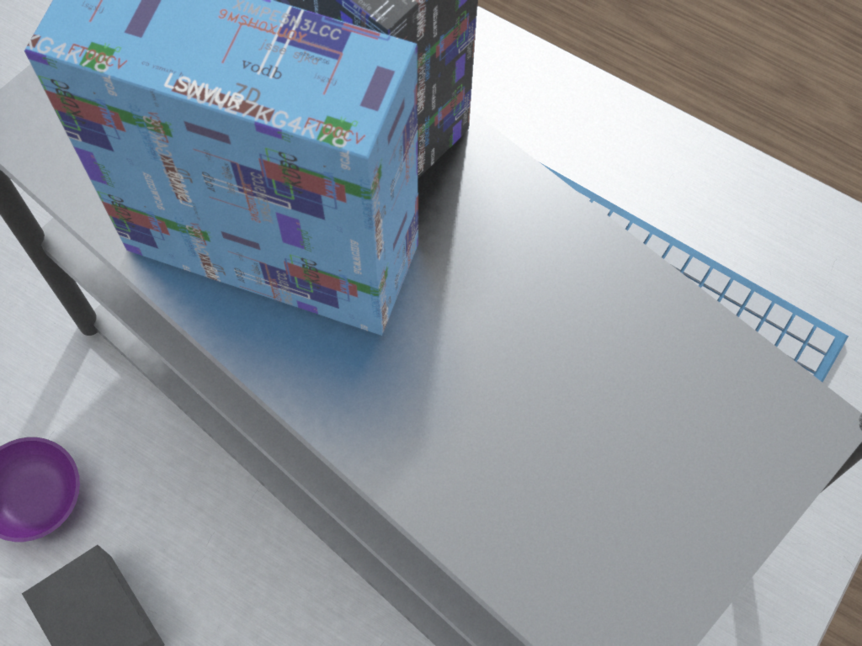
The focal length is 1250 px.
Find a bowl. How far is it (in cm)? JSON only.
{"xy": [35, 488], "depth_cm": 96.6}
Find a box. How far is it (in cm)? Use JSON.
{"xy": [90, 606], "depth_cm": 89.2}
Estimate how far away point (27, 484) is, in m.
0.97
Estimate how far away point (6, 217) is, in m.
0.82
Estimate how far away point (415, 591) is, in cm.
78.7
